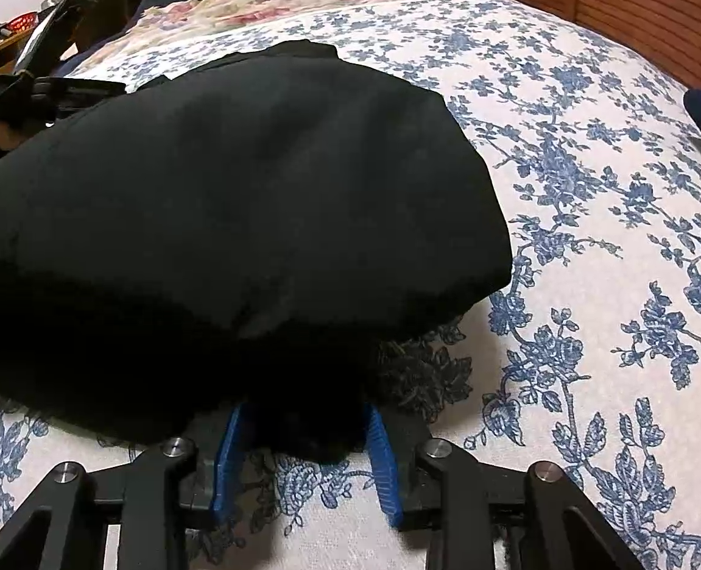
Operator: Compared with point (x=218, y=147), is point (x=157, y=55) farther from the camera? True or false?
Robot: True.
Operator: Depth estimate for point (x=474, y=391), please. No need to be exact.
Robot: About 5in.
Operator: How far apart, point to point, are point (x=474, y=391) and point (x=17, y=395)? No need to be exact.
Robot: About 7in.
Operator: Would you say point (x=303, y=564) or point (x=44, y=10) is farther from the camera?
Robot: Point (x=44, y=10).
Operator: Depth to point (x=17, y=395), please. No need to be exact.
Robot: About 5in.
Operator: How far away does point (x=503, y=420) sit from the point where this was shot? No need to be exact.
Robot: About 4in.
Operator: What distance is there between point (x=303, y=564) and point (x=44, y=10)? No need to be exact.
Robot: About 96in.
